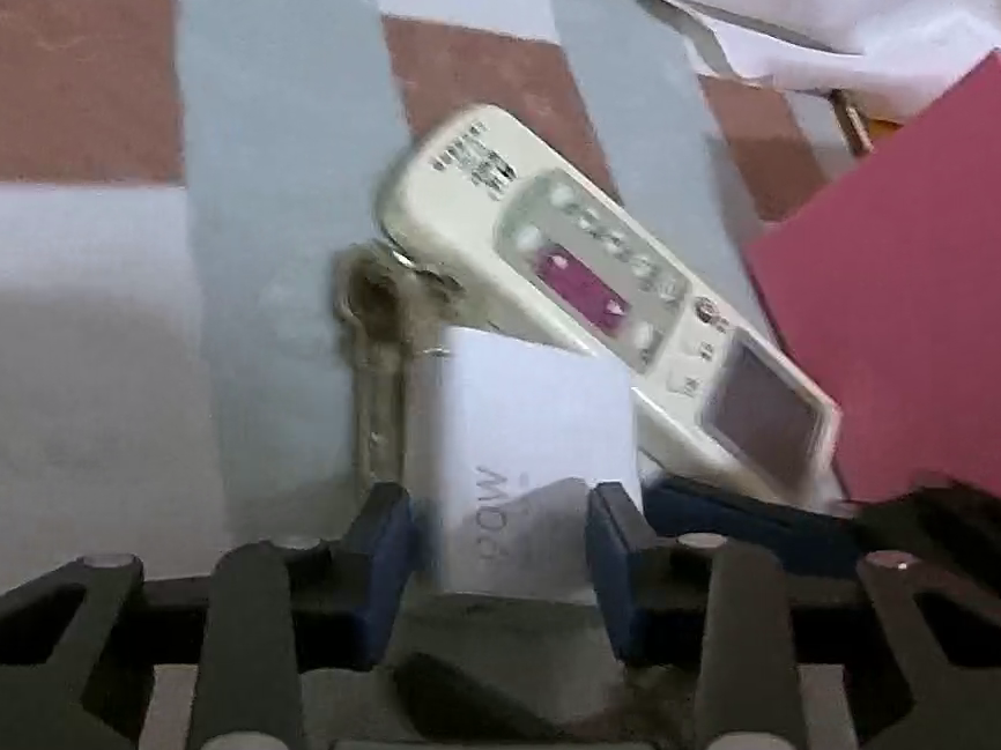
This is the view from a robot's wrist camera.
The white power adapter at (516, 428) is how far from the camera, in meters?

0.171

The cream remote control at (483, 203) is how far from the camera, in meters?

0.213

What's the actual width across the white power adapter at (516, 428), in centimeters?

4.8

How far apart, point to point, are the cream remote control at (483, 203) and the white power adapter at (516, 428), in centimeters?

6.5

